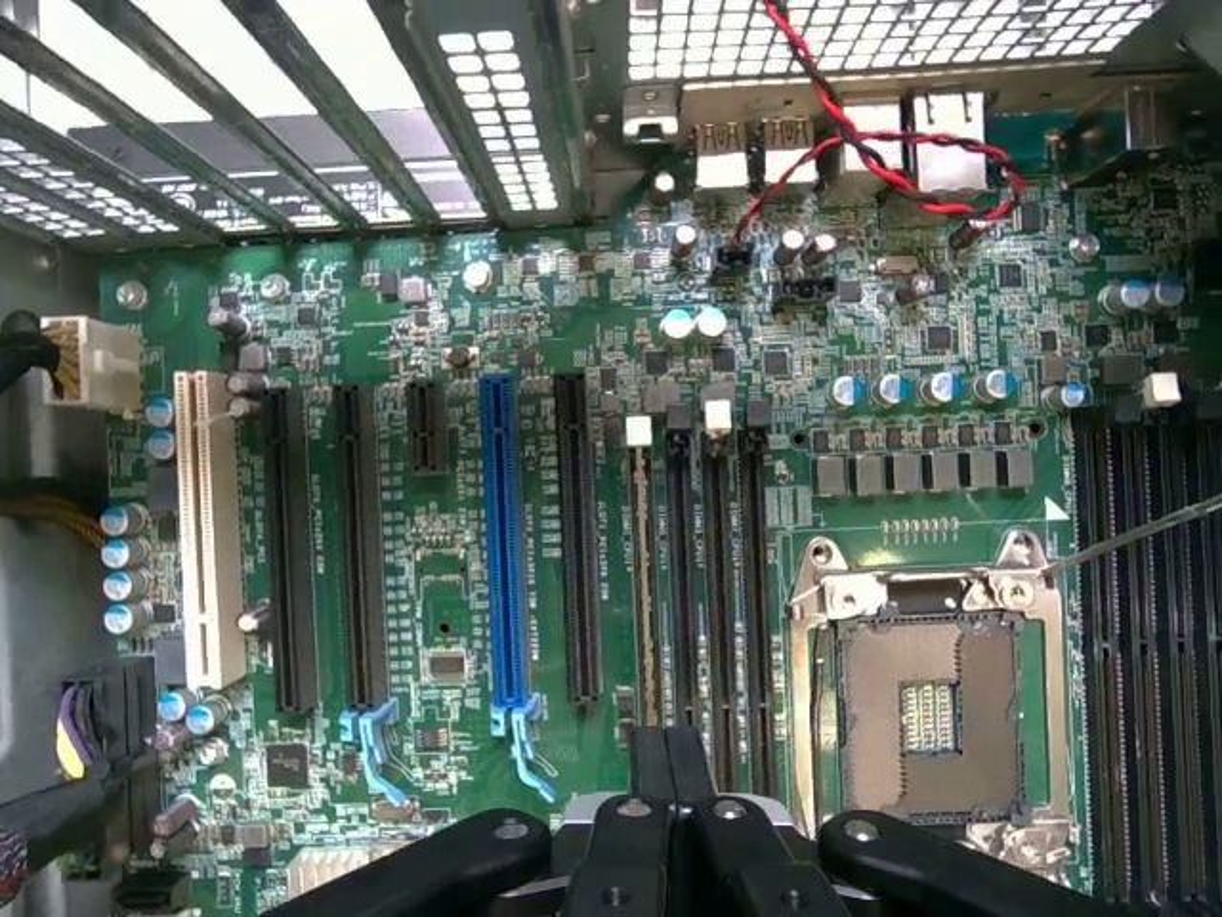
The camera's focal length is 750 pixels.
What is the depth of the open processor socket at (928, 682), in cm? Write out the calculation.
Real size ≈ 7.8 cm
Edges: (790, 687), (1063, 678)
Size in pixels = √((1063 − 790)² + (687 − 678)²) = 273 px
Depth = focal length × real size ÷ size in pixels = 750 × 7.8 ÷ 273 = 21.4 cm
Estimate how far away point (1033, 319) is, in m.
0.213
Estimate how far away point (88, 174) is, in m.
0.168
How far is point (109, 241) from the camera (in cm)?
20.9
